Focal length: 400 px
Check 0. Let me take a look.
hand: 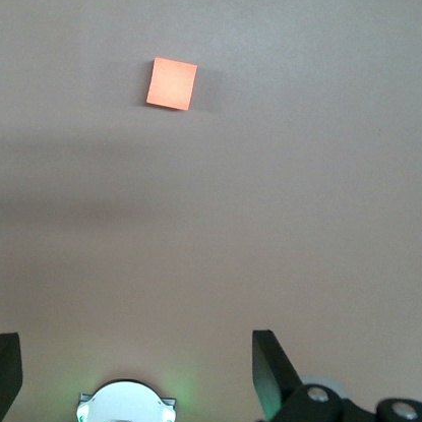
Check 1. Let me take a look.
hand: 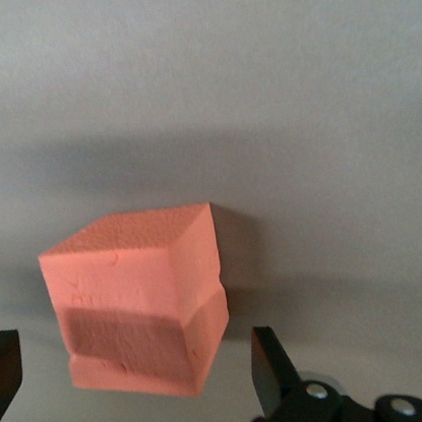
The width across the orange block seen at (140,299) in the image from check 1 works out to 77 millimetres.
